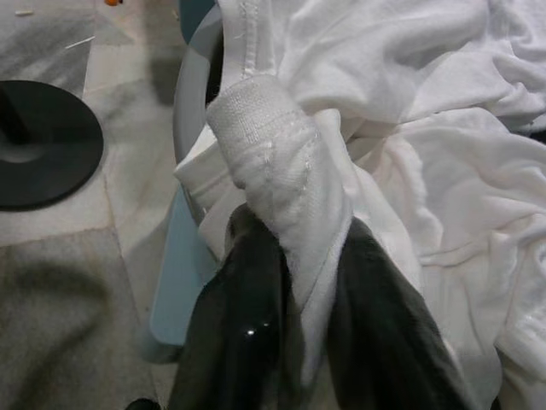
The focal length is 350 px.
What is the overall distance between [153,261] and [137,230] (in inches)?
3.09

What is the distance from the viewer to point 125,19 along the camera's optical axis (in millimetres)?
938

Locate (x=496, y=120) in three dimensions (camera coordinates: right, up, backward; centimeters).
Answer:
(13.2, 5.0, -20.1)

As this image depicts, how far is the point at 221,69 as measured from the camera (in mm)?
204

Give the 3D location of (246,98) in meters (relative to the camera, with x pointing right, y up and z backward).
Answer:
(-0.006, 0.022, -0.071)

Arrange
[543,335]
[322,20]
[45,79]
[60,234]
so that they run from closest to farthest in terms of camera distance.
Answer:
1. [543,335]
2. [322,20]
3. [60,234]
4. [45,79]

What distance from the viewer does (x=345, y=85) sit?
0.15 m

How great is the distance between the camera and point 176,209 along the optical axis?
48.3 centimetres

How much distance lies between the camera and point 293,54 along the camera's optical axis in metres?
0.20

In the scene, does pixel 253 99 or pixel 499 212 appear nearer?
pixel 253 99

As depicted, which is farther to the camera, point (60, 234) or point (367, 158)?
point (60, 234)

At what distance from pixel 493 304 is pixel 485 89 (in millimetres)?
136

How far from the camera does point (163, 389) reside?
64.3 centimetres

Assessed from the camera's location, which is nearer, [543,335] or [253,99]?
[253,99]

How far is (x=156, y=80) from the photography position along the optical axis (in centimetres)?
89.4

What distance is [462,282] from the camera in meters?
0.14

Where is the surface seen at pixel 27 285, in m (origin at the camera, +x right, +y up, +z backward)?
(-0.468, -0.154, -0.647)

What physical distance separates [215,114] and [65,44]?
1.01 m

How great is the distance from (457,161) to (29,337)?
745mm

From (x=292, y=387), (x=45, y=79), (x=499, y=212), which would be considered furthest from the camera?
(x=45, y=79)

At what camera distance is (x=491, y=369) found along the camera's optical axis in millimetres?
120

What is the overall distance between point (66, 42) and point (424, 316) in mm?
1062

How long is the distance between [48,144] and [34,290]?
307 millimetres
